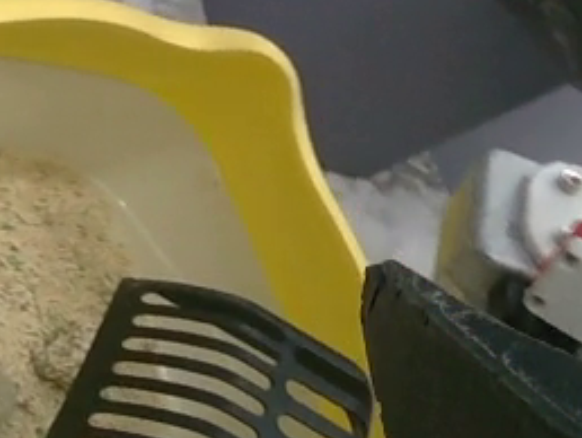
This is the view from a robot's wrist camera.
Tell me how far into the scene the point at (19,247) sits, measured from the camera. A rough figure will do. Approx. 16 in.
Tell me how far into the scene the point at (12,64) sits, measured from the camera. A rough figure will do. Approx. 15 in.
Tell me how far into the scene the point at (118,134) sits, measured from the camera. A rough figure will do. Approx. 18 in.
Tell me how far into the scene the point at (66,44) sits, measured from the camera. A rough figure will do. Approx. 14 in.
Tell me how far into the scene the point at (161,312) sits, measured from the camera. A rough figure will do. Approx. 12 in.
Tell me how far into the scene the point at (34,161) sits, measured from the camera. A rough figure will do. Approx. 18 in.
